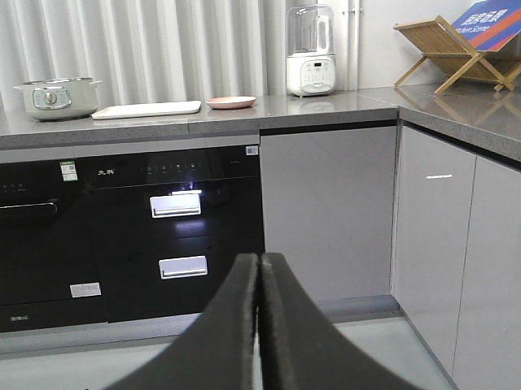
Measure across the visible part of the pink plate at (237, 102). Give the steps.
Physical size ≈ 17.5 cm
Edges: (208, 104), (254, 101)
Size in pixels = √((254 - 208)² + (104 - 101)²) = 46 px
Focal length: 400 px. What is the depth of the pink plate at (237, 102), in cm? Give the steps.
Depth = focal length · physical size / size in pixels = 400 · 17.5 / 46 = 152.2 cm
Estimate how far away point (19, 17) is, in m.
1.74
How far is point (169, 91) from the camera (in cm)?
191.4
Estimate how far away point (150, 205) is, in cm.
137.5
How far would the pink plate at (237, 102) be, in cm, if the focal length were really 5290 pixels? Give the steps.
Depth = focal length · physical size / size in pixels = 5290 · 17.5 / 46 = 2012.5 cm
